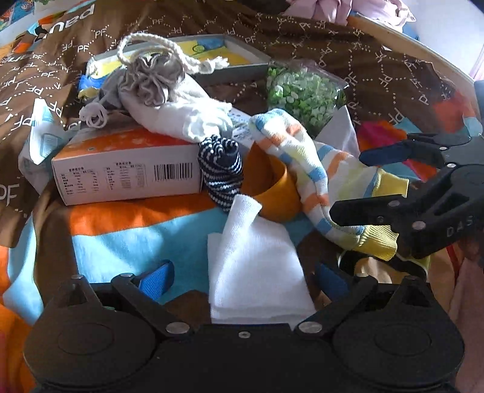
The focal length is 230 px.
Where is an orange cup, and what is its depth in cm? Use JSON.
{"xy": [272, 190], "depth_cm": 17.0}
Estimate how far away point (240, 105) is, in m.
0.319
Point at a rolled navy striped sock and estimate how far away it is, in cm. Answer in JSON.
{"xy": [222, 172], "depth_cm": 16.5}
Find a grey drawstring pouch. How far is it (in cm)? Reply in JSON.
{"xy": [151, 78], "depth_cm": 12.7}
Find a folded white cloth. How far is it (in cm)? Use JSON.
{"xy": [256, 272], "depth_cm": 13.2}
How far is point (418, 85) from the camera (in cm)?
30.1
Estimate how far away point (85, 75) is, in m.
0.280
